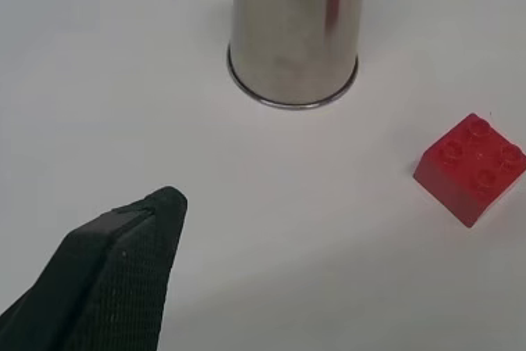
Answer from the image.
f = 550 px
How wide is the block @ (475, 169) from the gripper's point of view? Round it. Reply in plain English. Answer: Roughly 4 centimetres.
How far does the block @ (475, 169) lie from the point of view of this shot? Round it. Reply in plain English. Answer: Estimated at 21 centimetres.
